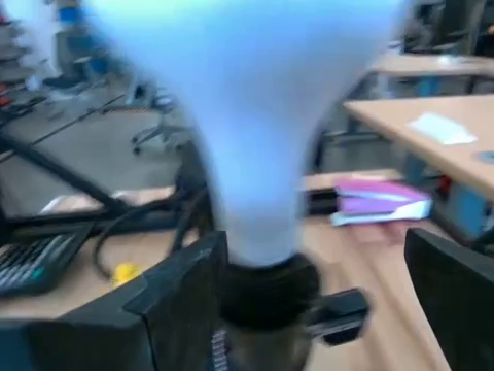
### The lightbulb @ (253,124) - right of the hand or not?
Nope.

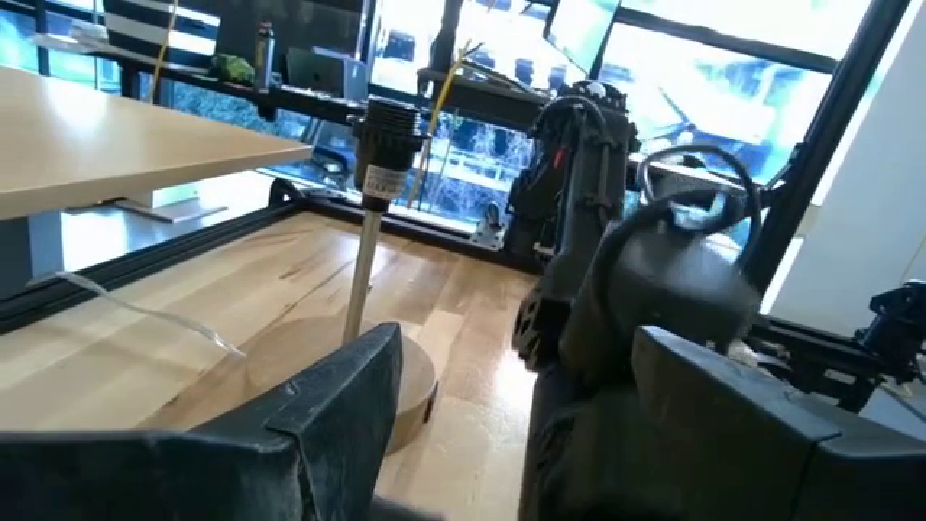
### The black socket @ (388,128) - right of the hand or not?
Nope.

